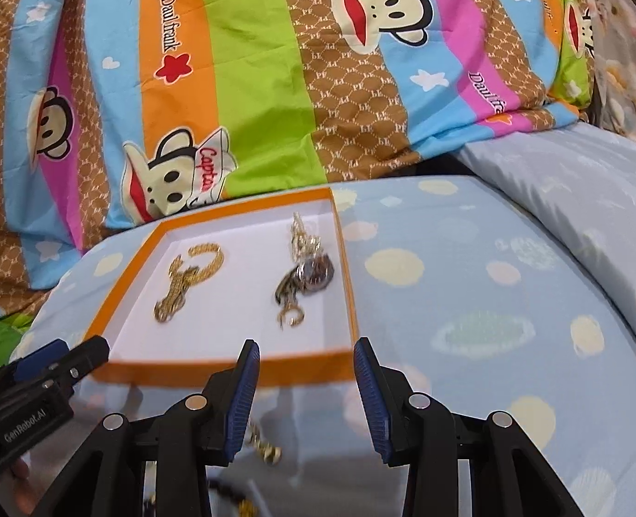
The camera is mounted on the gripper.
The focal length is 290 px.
Which is more close to camera, point [144, 185] or point [234, 388]?
point [234, 388]
Which lies at a shorter distance from the camera: point [485, 380] or point [344, 266]?
point [485, 380]
Answer this for the image: point [284, 173] closer to the camera than point [463, 429]? Return a boolean.
false
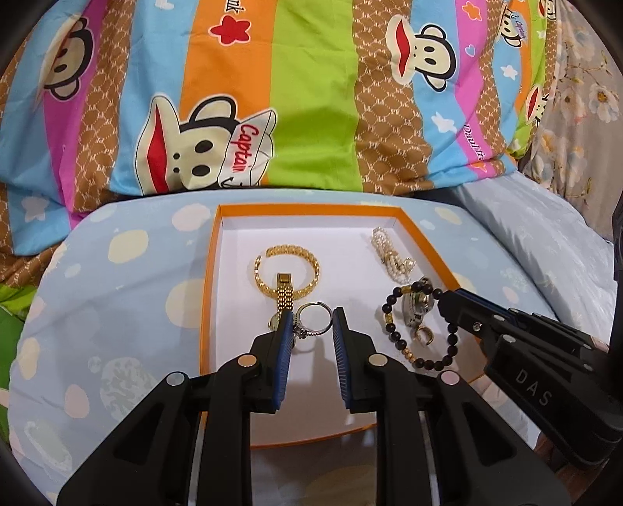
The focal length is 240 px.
Which is more close to camera, point [171, 190] or point [234, 222]?
point [234, 222]
Which lies at a shorter distance from the camera: point [350, 226] or point [465, 308]?
point [465, 308]
Answer this for the image: point [516, 268] closer to the camera than point [370, 276]? Return a boolean.
false
